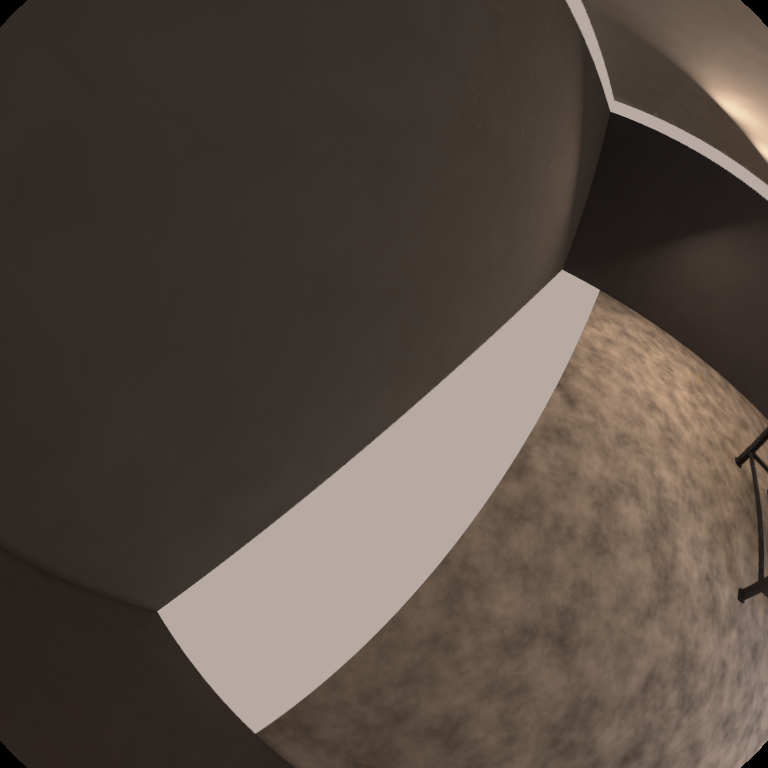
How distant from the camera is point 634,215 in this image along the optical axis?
353.5 cm

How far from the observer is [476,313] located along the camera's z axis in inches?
90.74

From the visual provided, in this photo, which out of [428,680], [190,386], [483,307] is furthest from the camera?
[483,307]

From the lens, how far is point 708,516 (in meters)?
1.62

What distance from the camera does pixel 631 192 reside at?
335.8 cm

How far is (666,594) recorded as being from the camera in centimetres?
122.2

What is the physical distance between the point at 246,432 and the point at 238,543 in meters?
0.79

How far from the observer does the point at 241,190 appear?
579mm

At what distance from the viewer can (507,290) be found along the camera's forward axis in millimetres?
2671

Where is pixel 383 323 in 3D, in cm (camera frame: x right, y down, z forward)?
(-0.2, -26.7, 137.7)

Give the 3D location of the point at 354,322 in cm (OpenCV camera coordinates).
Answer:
(-11.5, -23.9, 121.1)

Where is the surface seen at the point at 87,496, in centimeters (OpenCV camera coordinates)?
(-85.9, 32.6, 58.6)

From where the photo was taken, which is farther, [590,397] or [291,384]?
[590,397]

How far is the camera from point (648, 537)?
1564 millimetres

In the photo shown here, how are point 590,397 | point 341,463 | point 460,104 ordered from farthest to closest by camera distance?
point 590,397
point 341,463
point 460,104

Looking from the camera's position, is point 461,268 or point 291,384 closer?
point 291,384

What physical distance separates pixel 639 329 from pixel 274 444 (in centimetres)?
536.0

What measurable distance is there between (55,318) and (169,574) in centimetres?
125.7

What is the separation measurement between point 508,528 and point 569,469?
0.73 meters

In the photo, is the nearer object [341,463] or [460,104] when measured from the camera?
[460,104]

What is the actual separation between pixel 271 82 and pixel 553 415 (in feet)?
8.88

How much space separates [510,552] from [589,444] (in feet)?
4.01

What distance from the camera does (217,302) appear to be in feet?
2.31
